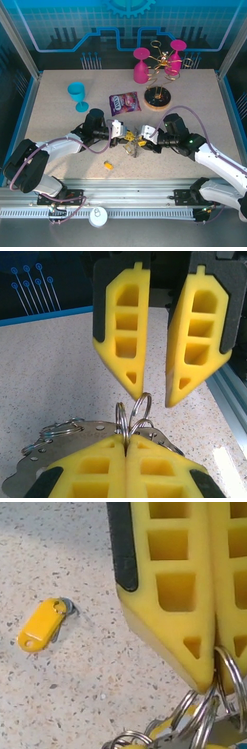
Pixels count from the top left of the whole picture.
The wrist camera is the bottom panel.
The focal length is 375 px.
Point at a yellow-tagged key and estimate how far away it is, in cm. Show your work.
Location: (43, 626)
Edges: (26, 651), (64, 598)
Apparent size = sqrt((64 - 26)^2 + (651 - 598)^2) = 65 px
True size: about 5.1 cm
Depth = focal length * true size / apparent size = 375 * 5.1 / 65 = 29.4 cm
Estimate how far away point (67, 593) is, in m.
0.305
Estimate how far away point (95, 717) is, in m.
0.258
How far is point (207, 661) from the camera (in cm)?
10.0
